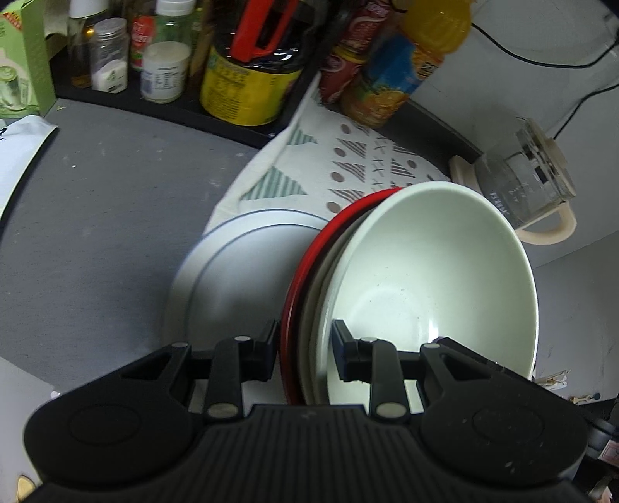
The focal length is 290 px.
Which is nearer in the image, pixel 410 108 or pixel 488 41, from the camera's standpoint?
pixel 488 41

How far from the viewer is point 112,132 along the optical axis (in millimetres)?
250

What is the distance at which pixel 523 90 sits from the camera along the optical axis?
343 mm

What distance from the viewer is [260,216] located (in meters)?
0.25

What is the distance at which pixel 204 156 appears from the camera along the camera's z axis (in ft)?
0.94

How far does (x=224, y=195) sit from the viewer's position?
0.855 ft

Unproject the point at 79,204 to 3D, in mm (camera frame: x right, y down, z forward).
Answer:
(-223, -52, 215)

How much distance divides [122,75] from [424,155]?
1.561ft

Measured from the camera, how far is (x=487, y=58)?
1.044ft

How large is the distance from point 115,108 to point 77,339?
265mm

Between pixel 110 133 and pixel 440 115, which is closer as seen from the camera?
pixel 110 133

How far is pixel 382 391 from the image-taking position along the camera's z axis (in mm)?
69

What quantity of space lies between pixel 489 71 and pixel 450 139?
167 mm

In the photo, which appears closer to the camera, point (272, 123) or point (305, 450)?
point (305, 450)

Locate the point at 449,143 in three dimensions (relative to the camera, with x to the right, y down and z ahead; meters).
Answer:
(0.277, -0.223, 0.482)

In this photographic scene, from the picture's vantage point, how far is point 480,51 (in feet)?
1.02

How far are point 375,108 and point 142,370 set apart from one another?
42.1 cm
